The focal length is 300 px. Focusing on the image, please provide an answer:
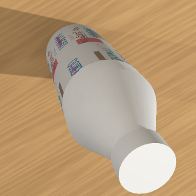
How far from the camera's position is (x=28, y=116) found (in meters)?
0.330

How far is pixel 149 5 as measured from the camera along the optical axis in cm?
31.0

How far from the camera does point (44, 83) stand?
31.8 centimetres

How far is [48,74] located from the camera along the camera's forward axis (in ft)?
1.034

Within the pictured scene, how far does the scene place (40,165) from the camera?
0.362m

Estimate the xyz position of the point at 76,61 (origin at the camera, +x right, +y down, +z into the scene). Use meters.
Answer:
(-0.015, -0.026, 0.213)

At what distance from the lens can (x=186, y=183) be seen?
1.444 ft

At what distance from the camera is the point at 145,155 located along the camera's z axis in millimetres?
145

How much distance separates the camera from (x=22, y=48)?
0.296 meters

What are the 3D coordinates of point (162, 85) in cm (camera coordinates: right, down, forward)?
(7.7, -1.5, 35.7)

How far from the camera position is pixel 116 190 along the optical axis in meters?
0.411
